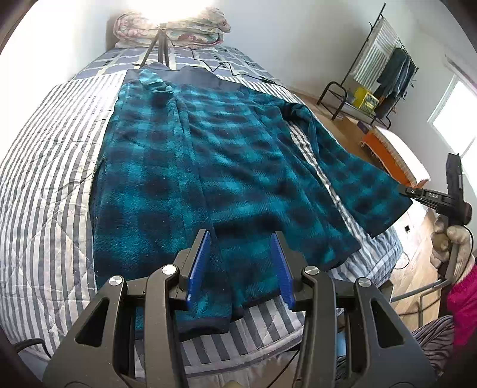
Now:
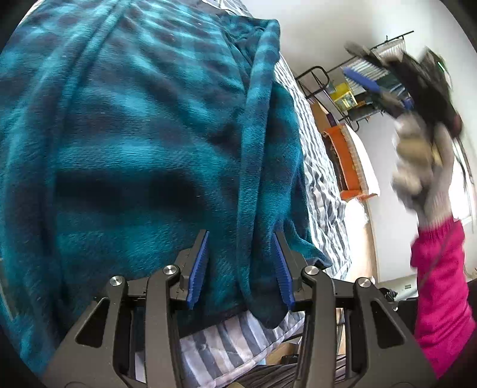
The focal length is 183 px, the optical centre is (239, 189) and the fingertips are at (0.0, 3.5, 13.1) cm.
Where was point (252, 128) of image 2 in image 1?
[295, 179]
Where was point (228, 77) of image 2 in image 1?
[271, 151]
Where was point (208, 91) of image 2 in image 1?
[264, 165]
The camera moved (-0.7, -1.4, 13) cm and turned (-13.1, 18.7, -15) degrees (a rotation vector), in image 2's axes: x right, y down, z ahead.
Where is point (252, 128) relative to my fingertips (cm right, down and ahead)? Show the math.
Same point in image 1: (295, 179)
Lens distortion: too large to triangulate
Depth: about 16.1 cm
Right of the camera: about 1.2 cm
Down from the camera: about -5.6 cm
From the fingertips = (right, down, depth) - fingertips = (1.2, -5.6, 16.1) - (0.0, 3.5, 13.1) = (1.2, -9.1, 3.0) cm
Is that point where the fingertips would close? no
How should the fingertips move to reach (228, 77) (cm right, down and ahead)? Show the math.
Same point in image 1: (271, 151)
Lens distortion: too large to triangulate
Depth: about 18.1 cm
Right of the camera: about -1.3 cm
Down from the camera: about -12.7 cm
From the fingertips = (right, down, depth) - fingertips = (-1.3, -12.7, 18.1) - (0.0, 3.5, 13.1) = (-1.3, -16.2, 5.0) cm
Is that point where the fingertips would close? no
